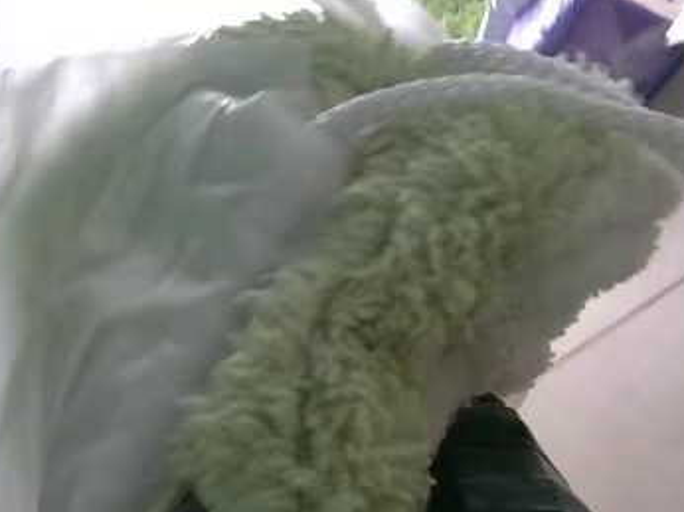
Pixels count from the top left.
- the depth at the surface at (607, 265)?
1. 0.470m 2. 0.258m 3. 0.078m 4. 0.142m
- 3
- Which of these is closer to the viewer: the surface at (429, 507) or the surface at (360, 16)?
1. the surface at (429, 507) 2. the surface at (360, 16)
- 1
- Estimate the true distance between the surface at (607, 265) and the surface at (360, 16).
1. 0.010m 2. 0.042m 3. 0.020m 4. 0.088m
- 2
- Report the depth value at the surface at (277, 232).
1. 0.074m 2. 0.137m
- 1
